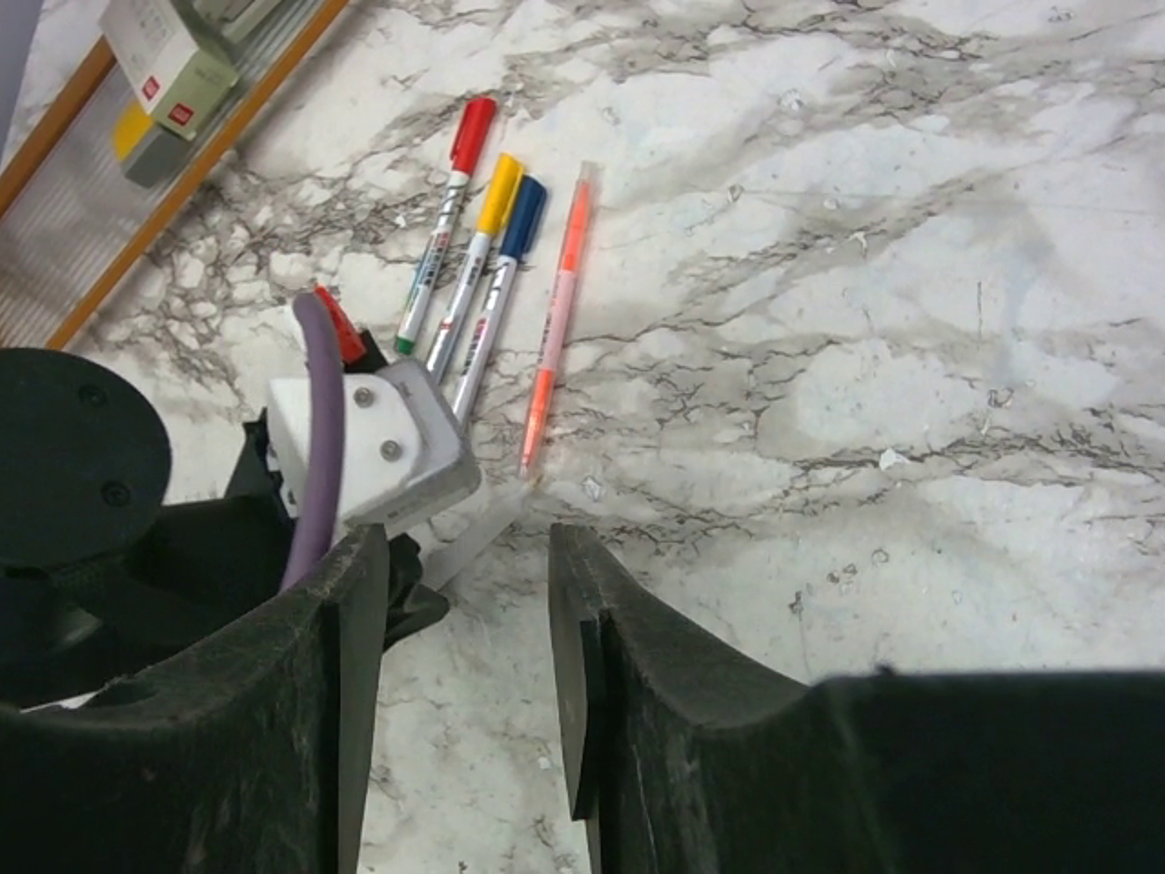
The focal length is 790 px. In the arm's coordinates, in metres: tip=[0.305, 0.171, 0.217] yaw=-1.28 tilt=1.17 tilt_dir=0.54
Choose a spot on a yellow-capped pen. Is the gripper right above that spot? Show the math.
Yellow-capped pen: at (508, 168)
Spot straight below the gripper: (735, 584)
Gap right in the picture ≈ -0.094 m
Gap up in the picture ≈ 0.209 m
Picture right, in the arm's axes = (cos(yaw), sin(yaw)) = (cos(-1.28), sin(-1.28)) = (0.287, -0.958)
Picture up, in the arm's axes = (-sin(yaw), cos(yaw)) = (0.958, 0.287)
Move = gap right × picture right + gap up × picture up = -0.094 × (0.287, -0.958) + 0.209 × (0.958, 0.287) = (0.173, 0.150) m
Goal = tip + move = (0.305, 0.171) + (0.173, 0.150) = (0.478, 0.321) m
Distance to move = √(0.173² + 0.150²) = 0.229 m
Lined up (within 0.02 m)? 0.229 ≥ 0.02, so no
